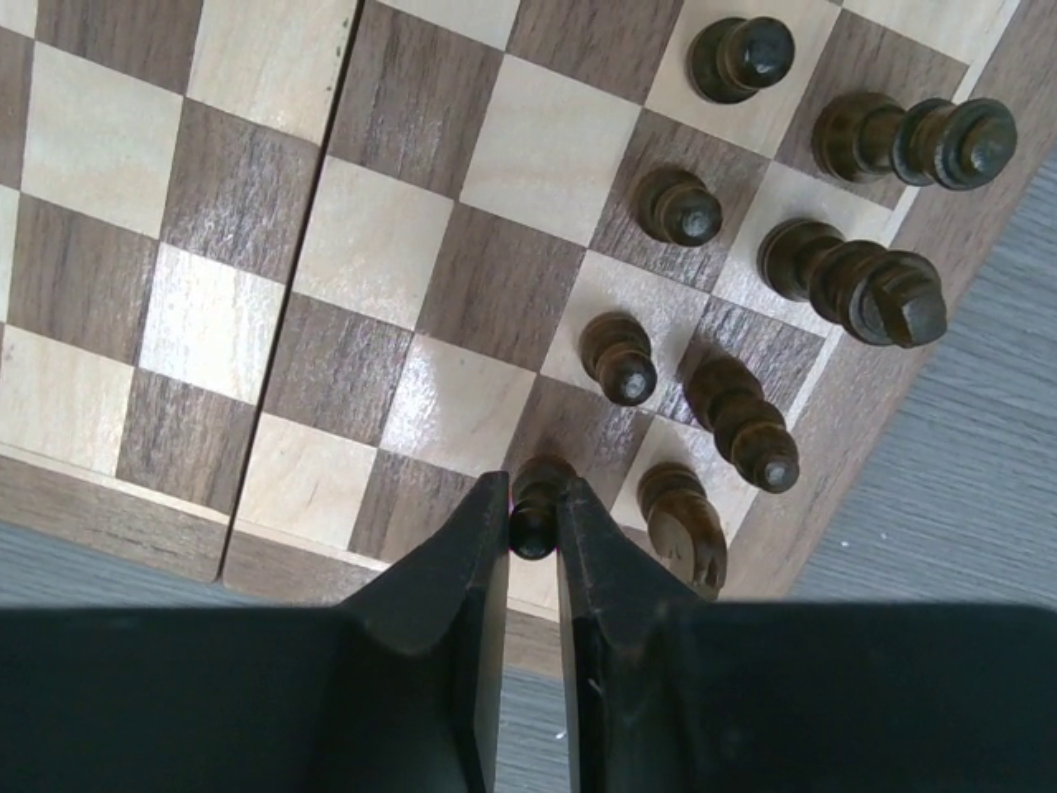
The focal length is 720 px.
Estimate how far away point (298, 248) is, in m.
0.155
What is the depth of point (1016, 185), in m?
0.153
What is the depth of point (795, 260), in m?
0.142
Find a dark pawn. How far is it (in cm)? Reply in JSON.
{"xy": [745, 48], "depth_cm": 11.8}
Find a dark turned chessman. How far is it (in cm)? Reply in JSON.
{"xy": [940, 141], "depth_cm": 10.8}
